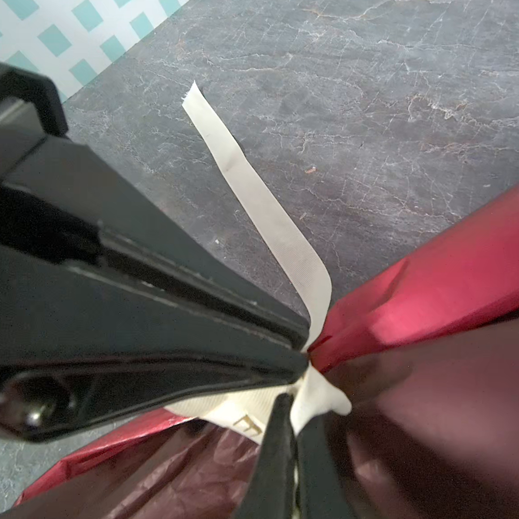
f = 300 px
Operator: to get to the cream ribbon near 259,190, which way does the gripper go and how far on each axis
A) right by 2.2 centimetres, then down by 2.5 centimetres, then forward by 13.6 centimetres
B) left by 2.2 centimetres, then up by 2.5 centimetres, then forward by 13.6 centimetres
C) left by 2.2 centimetres, then down by 2.5 centimetres, then forward by 13.6 centimetres
D) right by 2.2 centimetres, then up by 2.5 centimetres, then forward by 13.6 centimetres
Robot: B)
